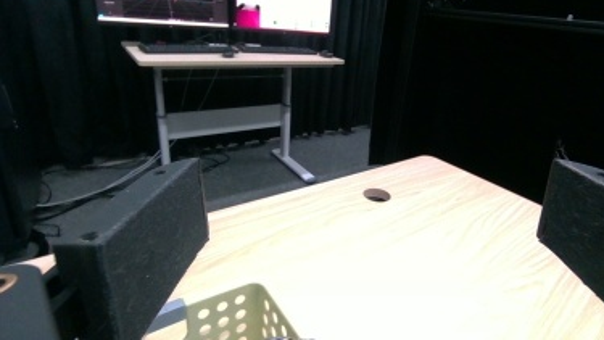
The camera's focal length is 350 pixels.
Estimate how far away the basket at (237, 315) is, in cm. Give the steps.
Real size ≈ 7.3 cm
Opposite edges: (187, 311), (281, 311)
Size in pixels = 281 - 187 = 94 px
Distance from the camera = focal length * real size / size in pixels = 350 * 7.3 / 94 = 27.2 cm
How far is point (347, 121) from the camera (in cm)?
298.2
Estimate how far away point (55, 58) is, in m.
1.762
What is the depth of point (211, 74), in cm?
214.2
